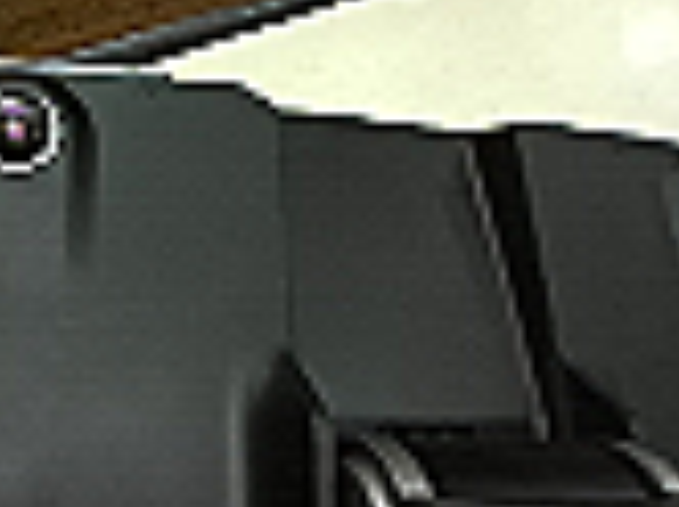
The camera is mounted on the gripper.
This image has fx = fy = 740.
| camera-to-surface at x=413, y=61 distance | 92.8 cm |
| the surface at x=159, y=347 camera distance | 41.8 cm |
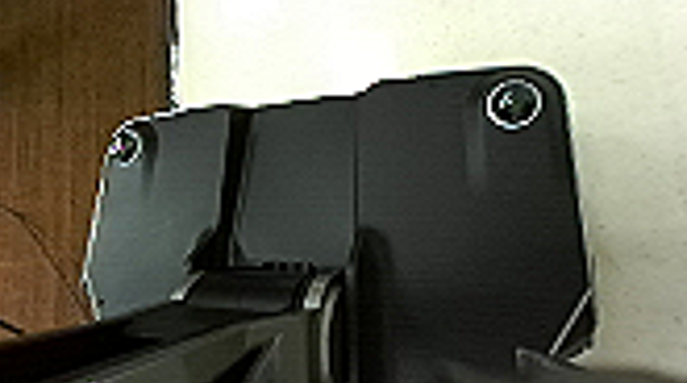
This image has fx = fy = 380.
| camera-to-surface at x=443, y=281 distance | 37.8 cm |
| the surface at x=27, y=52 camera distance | 113.4 cm |
